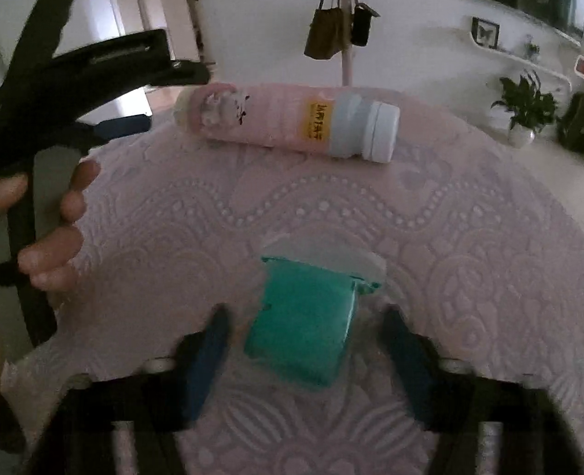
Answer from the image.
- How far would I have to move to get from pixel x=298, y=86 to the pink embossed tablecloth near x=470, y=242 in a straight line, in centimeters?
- About 15 centimeters
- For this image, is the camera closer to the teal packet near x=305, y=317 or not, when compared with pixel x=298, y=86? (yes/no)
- Yes
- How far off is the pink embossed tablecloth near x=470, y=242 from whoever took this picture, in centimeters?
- About 14 centimeters
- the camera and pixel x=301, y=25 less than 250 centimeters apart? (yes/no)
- Yes
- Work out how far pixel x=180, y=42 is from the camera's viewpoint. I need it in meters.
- About 2.35 meters
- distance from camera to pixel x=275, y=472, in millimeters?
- About 85 millimeters
